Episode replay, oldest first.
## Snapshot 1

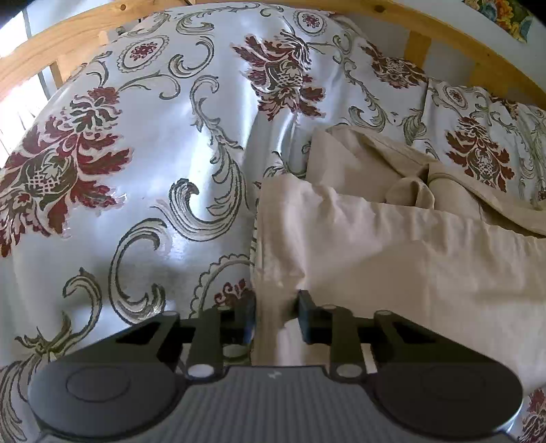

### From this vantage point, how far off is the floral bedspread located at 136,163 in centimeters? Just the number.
17.7

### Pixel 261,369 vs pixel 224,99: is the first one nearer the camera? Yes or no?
Yes

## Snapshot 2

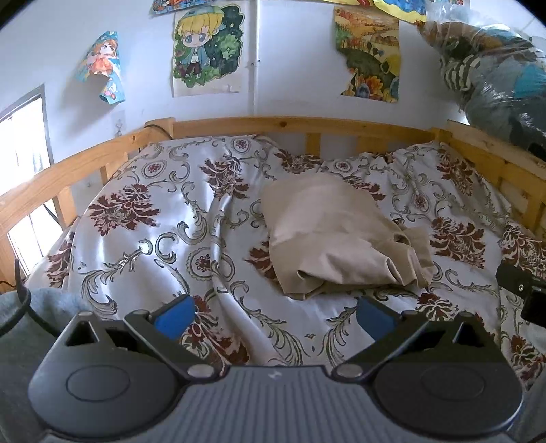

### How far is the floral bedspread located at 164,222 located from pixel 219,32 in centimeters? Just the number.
72.9

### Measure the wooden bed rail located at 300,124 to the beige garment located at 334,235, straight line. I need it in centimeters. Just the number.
56.3

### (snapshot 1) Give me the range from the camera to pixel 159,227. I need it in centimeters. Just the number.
17.2

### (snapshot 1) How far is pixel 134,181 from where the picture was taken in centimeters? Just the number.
17.1

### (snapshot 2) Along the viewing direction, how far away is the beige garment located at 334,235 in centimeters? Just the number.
37.8

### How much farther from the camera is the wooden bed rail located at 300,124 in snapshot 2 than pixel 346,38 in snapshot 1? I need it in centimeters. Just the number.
44.7

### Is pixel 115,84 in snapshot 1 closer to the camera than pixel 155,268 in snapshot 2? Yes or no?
Yes

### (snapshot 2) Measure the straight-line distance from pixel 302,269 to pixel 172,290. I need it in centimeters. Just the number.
17.9

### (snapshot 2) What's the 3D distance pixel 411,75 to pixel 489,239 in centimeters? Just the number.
71.0

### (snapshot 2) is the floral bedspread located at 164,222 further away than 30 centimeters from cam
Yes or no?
Yes

